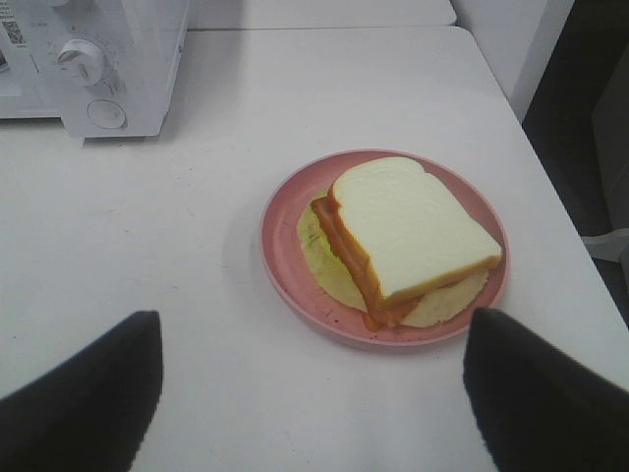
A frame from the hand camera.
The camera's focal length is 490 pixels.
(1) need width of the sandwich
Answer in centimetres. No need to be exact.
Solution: 15 cm
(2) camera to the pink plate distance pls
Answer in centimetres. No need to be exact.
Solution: 39 cm
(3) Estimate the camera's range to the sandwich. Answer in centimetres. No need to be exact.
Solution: 39 cm
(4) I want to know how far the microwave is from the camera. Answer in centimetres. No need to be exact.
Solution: 43 cm
